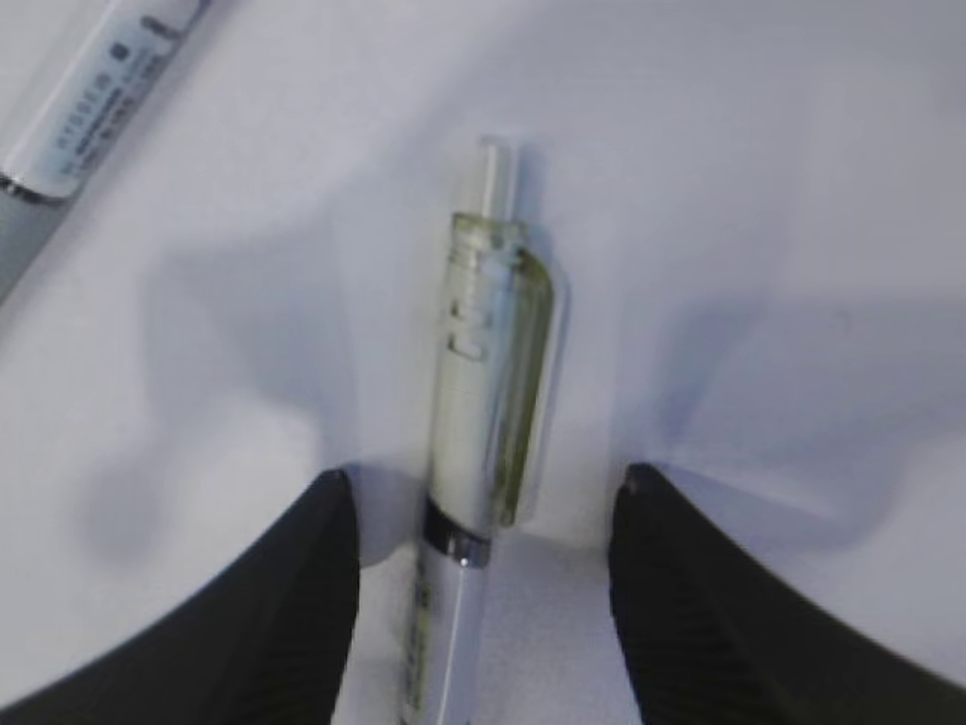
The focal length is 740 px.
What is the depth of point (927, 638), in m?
0.126
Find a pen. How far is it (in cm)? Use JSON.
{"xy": [498, 287], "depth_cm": 10.9}
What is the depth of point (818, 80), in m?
0.105
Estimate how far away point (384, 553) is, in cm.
12.7
